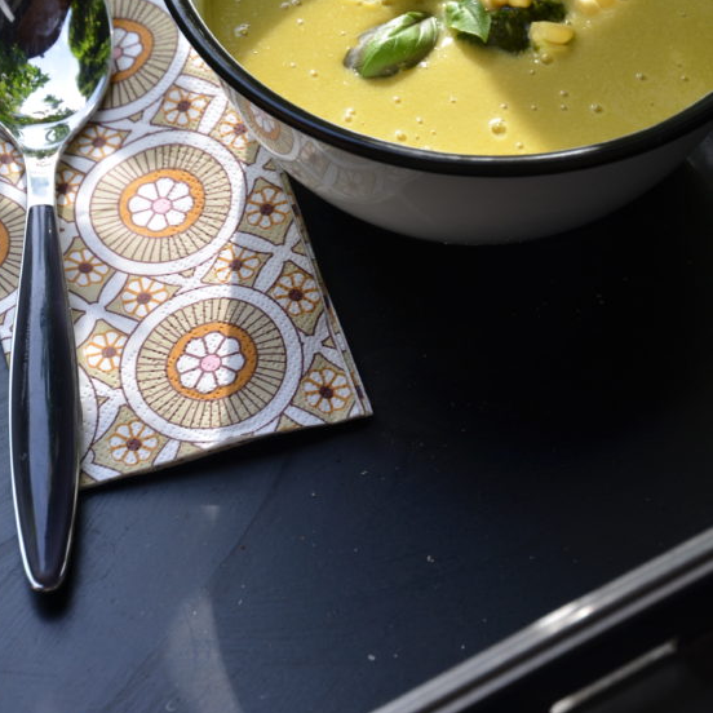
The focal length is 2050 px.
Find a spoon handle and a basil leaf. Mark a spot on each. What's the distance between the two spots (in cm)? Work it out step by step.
Spoon handle: pixel (44, 404), depth ≈ 54.2 cm
Basil leaf: pixel (393, 45), depth ≈ 57.8 cm
Offset across the image ≈ 13.4 cm
Depth offset = 57.8 - 54.2 = 3.6 cm
Distance = √(offset across the image² + depth offset²) = √(13.4² + 3.6²) = 13.9 cm
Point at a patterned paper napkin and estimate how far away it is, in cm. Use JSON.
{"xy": [159, 249], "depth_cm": 58.4}
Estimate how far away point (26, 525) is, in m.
0.528
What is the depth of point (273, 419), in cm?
54.6
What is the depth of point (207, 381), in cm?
55.5
